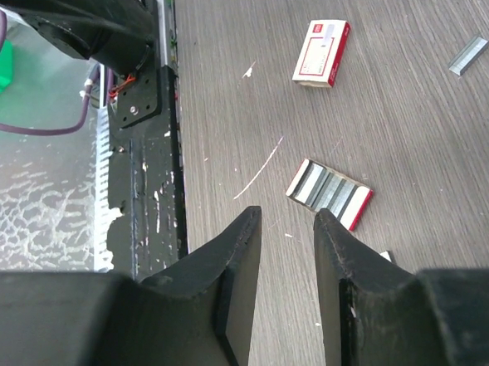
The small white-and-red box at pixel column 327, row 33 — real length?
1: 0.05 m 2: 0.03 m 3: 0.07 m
3: 0.07 m
